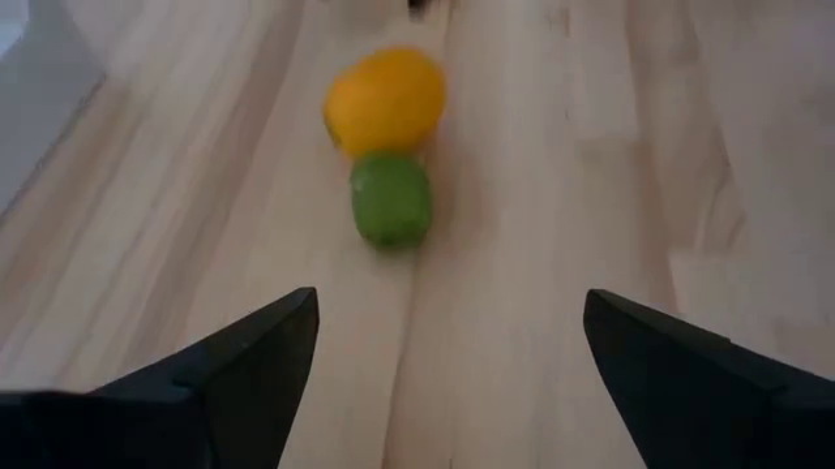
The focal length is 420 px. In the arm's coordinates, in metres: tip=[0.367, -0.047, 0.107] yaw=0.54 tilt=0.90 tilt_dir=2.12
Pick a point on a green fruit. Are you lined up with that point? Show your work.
Green fruit: pixel (389, 181)
Spot straight below the gripper: (445, 395)
Error right in the picture ~ -0.026 m
Error up in the picture ~ 0.094 m
Picture right, in the arm's axes = (cos(yaw), sin(yaw)) = (cos(0.54), sin(0.54)) = (0.858, 0.514)
Picture up, in the arm's axes = (-sin(yaw), cos(yaw)) = (-0.514, 0.858)
Move = error right * picture right + error up * picture up = -0.026 * (0.858, 0.514) + 0.094 * (-0.514, 0.858) = (-0.071, 0.067) m
Target = tip + move = (0.367, -0.047) + (-0.071, 0.067) = (0.296, 0.020) m
Distance to move = sqrt((-0.071)**2 + 0.067**2) = 0.098 m
Lined up (within 0.02 m)? 0.098 >= 0.02, so no
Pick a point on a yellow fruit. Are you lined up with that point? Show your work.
Yellow fruit: pixel (386, 97)
Spot straight below the gripper: (445, 395)
Error right in the picture ~ -0.029 m
Error up in the picture ~ 0.141 m
Picture right, in the arm's axes = (cos(yaw), sin(yaw)) = (cos(0.54), sin(0.54)) = (0.858, 0.514)
Picture up, in the arm's axes = (-sin(yaw), cos(yaw)) = (-0.514, 0.858)
Move = error right * picture right + error up * picture up = -0.029 * (0.858, 0.514) + 0.141 * (-0.514, 0.858) = (-0.097, 0.106) m
Target = tip + move = (0.367, -0.047) + (-0.097, 0.106) = (0.270, 0.059) m
Distance to move = sqrt((-0.097)**2 + 0.106**2) = 0.144 m
Lined up (within 0.02 m)? 0.144 >= 0.02, so no
